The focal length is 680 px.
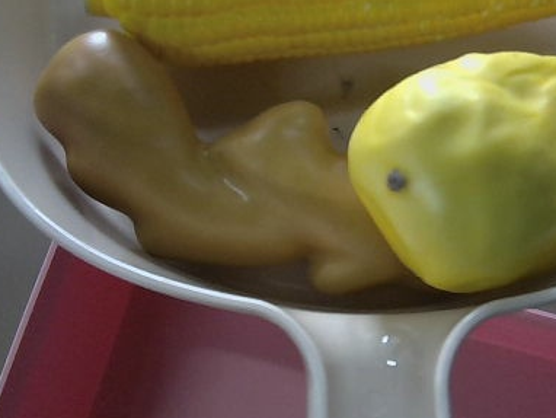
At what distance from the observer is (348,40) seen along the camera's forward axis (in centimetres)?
20.2

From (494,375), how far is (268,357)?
5.37 inches

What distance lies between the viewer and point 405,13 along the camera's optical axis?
197 mm

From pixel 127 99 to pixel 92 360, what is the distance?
0.270 metres

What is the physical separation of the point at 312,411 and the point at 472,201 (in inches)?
2.33

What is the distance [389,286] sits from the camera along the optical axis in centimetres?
17.9

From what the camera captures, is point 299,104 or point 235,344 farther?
point 235,344

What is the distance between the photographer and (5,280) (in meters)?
0.449

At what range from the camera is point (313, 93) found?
0.227 metres

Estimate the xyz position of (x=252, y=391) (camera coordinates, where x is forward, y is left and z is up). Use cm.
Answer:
(41.0, 1.5, -11.0)

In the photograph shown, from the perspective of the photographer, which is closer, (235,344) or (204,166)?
(204,166)

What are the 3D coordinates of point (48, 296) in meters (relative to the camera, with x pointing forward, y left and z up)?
(0.370, 0.122, -0.047)

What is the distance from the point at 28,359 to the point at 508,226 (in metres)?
0.287

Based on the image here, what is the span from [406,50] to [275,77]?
4.4 centimetres

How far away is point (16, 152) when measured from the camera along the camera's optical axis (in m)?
0.189

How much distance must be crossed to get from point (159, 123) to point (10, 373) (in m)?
0.225

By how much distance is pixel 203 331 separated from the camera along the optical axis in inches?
16.61

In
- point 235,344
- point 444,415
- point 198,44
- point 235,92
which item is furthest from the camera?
point 235,344

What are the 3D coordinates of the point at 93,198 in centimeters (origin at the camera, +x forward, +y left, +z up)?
(18.9, 5.0, 0.3)

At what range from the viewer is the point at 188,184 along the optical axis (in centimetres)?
18.0

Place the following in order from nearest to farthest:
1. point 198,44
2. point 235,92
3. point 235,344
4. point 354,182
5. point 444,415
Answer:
1. point 444,415
2. point 354,182
3. point 198,44
4. point 235,92
5. point 235,344

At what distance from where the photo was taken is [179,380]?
0.417m

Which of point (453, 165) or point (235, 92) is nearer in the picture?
point (453, 165)
